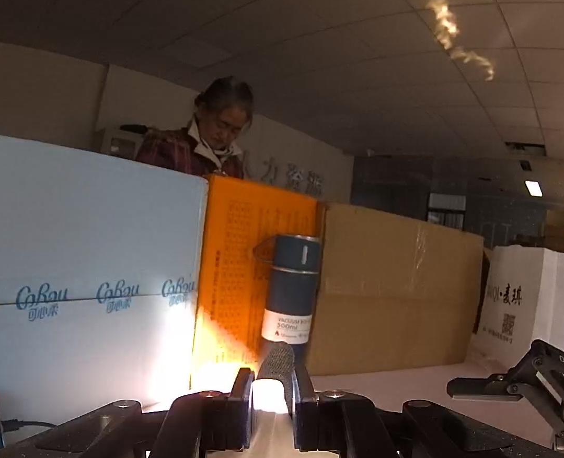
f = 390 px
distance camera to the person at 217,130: 47.6 in
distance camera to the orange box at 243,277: 20.0 in
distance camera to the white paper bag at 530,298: 24.9 in
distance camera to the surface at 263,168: 197.0 in
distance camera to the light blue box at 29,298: 10.8 in
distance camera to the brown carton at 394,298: 25.1 in
